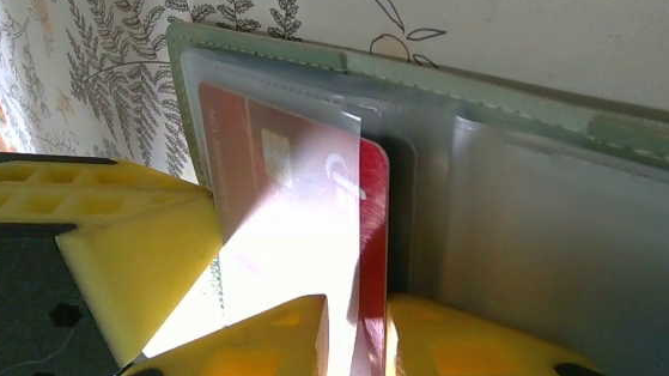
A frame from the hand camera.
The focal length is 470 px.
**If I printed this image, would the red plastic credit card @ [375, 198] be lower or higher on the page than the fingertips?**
Higher.

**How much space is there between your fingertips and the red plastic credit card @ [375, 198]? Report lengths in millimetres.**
Approx. 28 millimetres.

